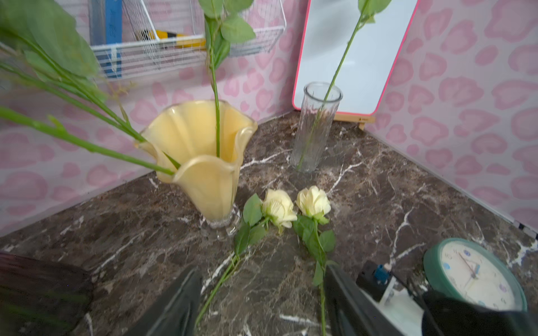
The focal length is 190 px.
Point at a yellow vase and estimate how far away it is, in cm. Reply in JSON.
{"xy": [180, 133], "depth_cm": 28.0}
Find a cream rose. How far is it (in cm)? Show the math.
Location: (277, 207)
Edge pixels: (266, 194), (291, 221)
Span in pixels = √((291 − 266)² + (221 − 194)²) = 37 px
True span ≈ 7.4 cm
Depth = focal length × true span / span in pixels = 190 × 7.4 / 37 = 38.0 cm
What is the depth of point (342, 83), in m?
0.549
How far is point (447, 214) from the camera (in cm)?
43.8
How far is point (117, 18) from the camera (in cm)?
22.6
